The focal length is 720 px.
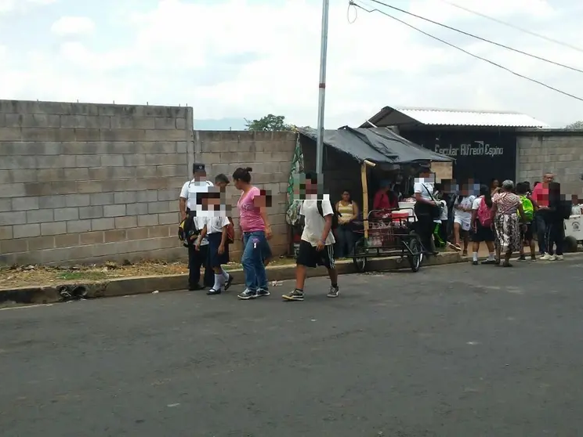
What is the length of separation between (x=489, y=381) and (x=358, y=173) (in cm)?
890

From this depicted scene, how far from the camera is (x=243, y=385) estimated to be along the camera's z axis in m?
5.30

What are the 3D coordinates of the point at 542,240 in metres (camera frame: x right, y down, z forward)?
(4.91, 0.42, 14.34)

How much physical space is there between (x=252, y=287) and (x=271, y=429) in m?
4.77

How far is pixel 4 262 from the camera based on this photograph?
9971 millimetres

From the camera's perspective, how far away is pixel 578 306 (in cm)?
878

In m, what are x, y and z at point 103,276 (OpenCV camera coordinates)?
(-2.60, 0.81, 9.87)

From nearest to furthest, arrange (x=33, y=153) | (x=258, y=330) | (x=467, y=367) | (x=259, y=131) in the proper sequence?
1. (x=467, y=367)
2. (x=258, y=330)
3. (x=33, y=153)
4. (x=259, y=131)

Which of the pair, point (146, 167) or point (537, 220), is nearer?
point (146, 167)

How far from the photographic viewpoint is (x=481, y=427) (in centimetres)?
456

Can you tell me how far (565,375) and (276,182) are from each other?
805 cm

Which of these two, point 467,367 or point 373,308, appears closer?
point 467,367

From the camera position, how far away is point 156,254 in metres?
11.7

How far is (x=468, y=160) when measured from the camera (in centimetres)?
1821

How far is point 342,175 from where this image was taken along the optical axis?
45.8ft

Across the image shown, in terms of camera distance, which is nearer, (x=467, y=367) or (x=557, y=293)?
(x=467, y=367)

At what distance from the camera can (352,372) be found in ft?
18.7

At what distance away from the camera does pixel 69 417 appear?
4.54 metres

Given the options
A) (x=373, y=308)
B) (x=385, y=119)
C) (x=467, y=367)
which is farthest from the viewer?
(x=385, y=119)

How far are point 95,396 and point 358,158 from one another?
26.7ft

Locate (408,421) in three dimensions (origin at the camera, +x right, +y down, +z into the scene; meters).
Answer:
(0.74, 1.29, 4.62)

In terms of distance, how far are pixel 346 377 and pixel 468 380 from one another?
3.03 feet

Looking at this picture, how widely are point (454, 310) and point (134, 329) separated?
145 inches
